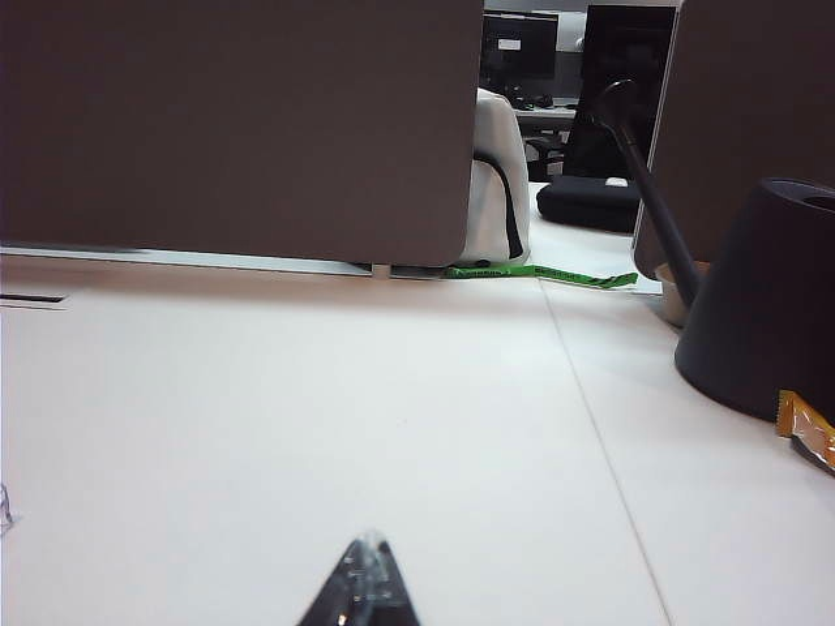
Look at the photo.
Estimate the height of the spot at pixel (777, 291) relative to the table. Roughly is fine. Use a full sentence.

Measured up from the table, the spot at pixel (777, 291) is at 101 millimetres.

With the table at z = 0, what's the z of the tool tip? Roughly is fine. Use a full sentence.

The fingertips are 178 millimetres off the table.

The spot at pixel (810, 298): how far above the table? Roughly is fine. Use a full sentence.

The spot at pixel (810, 298) is 103 millimetres above the table.

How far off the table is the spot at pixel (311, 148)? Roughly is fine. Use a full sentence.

Relative to the table, the height of the spot at pixel (311, 148) is 154 millimetres.

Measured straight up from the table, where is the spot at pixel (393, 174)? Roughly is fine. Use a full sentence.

The spot at pixel (393, 174) is 130 millimetres above the table.

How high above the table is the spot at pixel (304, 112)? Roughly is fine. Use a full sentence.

The spot at pixel (304, 112) is 191 millimetres above the table.

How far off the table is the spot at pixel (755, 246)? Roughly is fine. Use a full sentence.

The spot at pixel (755, 246) is 128 millimetres above the table.

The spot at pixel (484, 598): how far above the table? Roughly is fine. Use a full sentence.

Measured up from the table, the spot at pixel (484, 598) is at 0 millimetres.

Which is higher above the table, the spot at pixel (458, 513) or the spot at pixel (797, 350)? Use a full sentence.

Of the spot at pixel (458, 513) and the spot at pixel (797, 350), the spot at pixel (797, 350) is higher.

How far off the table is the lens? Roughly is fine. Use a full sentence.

The lens's height over the table is 250 millimetres.

